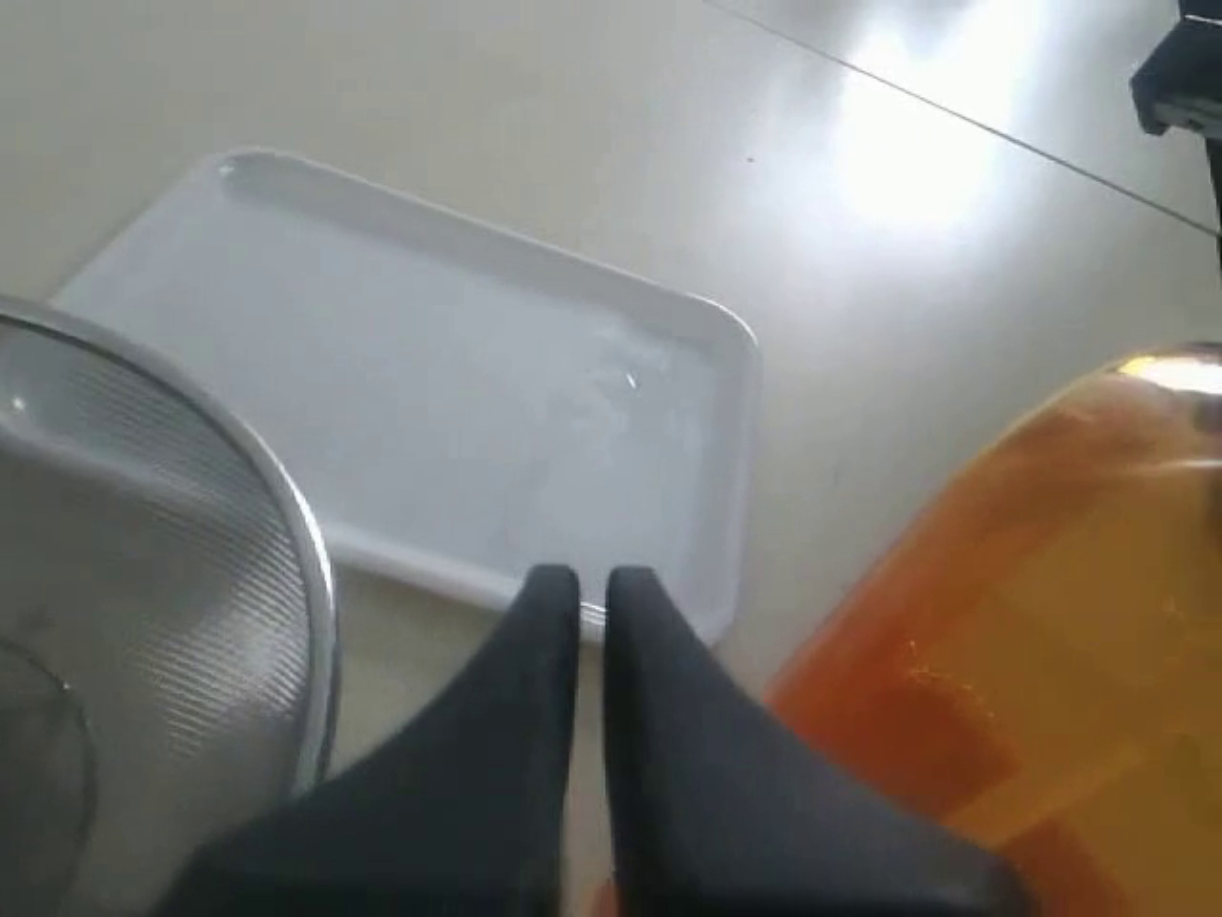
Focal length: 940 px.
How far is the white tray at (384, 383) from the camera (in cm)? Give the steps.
Actual span ≈ 26.8 cm
Opposite edges: (76, 275), (746, 507)
Span in the image = sqrt((746 - 76)^2 + (507 - 275)^2) = 709 px
Distance = focal length * actual span / span in the image = 940 * 26.8 / 709 = 35.5 cm
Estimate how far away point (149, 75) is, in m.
0.465
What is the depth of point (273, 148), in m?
0.447
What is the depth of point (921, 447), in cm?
41.1
